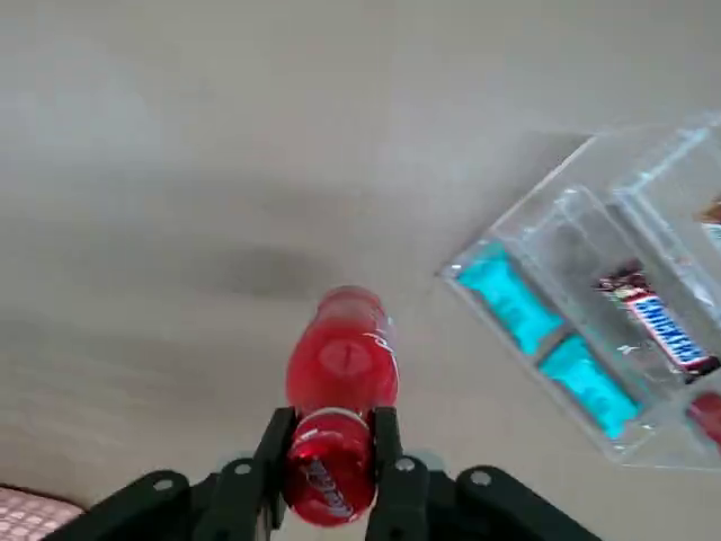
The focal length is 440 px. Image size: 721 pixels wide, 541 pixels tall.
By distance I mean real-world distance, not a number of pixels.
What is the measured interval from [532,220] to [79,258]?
0.532 meters

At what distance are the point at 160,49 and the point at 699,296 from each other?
0.575 metres

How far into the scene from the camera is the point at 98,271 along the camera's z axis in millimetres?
522

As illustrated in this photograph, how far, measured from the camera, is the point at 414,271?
507 mm

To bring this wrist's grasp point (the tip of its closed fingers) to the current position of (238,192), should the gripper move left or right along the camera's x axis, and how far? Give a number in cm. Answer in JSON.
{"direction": "left", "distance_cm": 13.3}

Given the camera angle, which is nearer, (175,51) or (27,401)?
(175,51)

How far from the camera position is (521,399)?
534 mm

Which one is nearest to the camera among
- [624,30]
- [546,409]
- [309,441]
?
[309,441]

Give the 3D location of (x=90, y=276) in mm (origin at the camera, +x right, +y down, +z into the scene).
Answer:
(-328, 5, 524)

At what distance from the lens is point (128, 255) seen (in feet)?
1.695

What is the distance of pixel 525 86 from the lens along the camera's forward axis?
46.3 centimetres

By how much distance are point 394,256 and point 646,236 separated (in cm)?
24.6

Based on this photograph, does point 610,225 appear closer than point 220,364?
Yes

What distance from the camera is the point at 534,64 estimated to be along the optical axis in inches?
18.04

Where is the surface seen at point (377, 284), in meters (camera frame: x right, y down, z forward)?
(0.019, 0.014, 0.512)

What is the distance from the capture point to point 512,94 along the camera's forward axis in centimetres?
46.5

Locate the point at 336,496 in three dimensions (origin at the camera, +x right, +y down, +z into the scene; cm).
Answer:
(-0.7, 6.4, 12.3)

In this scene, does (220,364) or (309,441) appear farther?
(220,364)

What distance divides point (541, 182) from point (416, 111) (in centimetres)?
15.9

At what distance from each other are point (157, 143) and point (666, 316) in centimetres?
55.6

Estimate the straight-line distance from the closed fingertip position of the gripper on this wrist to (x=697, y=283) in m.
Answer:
0.351

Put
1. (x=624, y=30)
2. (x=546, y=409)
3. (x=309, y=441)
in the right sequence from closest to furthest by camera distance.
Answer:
(x=309, y=441) < (x=624, y=30) < (x=546, y=409)

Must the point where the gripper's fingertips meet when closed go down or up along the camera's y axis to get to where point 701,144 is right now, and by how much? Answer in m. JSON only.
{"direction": "up", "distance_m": 0.146}

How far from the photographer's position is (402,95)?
46.9 centimetres

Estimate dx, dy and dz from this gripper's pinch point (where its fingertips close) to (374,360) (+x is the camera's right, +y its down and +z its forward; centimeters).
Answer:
(1.4, -1.9, 2.2)

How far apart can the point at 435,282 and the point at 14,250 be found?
1.660ft

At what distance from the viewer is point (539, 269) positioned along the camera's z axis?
19.45 inches
